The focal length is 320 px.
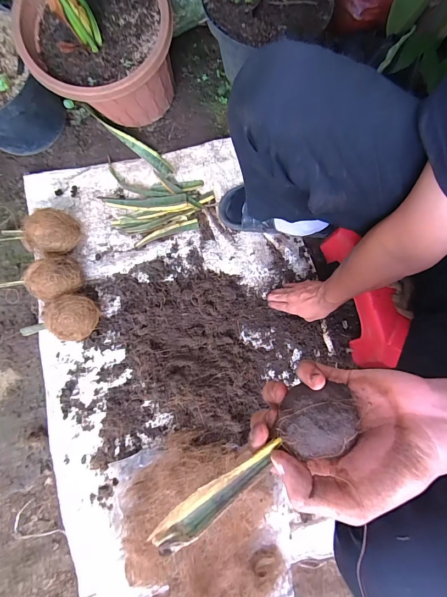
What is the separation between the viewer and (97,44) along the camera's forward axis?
0.61 meters

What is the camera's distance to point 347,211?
1.160ft

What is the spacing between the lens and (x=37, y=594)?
0.72 meters

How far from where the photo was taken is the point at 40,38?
2.079ft

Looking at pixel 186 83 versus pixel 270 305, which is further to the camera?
pixel 186 83

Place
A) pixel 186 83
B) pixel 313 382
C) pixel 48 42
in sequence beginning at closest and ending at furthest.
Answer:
pixel 313 382 → pixel 48 42 → pixel 186 83

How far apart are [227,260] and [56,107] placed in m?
0.53

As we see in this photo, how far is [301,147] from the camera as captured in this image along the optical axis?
268mm

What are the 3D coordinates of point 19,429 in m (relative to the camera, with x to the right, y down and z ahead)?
(-0.412, 0.260, 0.744)

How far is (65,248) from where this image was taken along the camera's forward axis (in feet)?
2.42

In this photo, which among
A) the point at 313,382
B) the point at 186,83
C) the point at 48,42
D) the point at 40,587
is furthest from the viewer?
the point at 186,83

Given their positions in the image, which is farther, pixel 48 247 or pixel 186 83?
pixel 186 83

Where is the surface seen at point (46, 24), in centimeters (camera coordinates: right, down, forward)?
(-34.7, -54.9, 62.7)

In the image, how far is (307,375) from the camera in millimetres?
216

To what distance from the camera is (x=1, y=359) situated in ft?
2.53

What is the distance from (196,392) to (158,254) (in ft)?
1.03

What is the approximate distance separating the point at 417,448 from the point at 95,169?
33.51 inches

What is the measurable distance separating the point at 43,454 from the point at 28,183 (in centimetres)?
60.0

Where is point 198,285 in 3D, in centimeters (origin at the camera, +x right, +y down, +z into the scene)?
(-4.9, -3.5, 72.0)

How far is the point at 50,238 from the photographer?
71.2cm

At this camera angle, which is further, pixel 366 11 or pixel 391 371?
pixel 366 11

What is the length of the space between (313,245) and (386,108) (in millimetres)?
457

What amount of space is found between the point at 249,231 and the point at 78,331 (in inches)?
16.35
